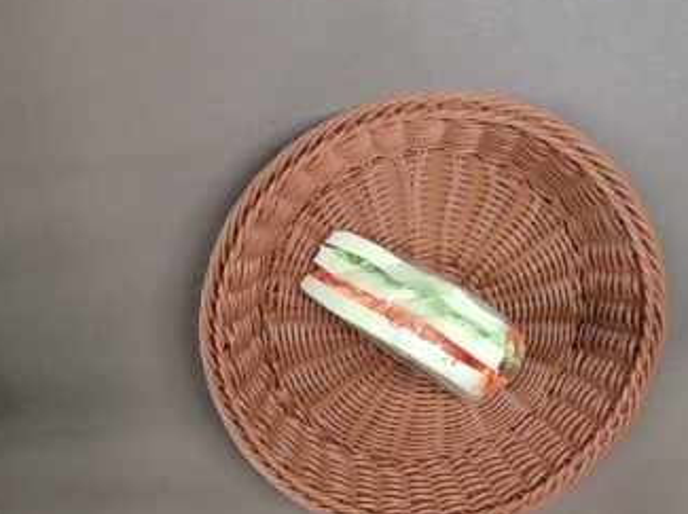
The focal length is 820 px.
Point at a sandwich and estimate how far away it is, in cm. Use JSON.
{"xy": [411, 311], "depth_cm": 48.1}
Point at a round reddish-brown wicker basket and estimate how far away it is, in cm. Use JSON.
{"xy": [553, 214], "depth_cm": 53.8}
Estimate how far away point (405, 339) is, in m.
0.482
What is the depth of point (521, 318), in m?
0.558
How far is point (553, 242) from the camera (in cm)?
54.2
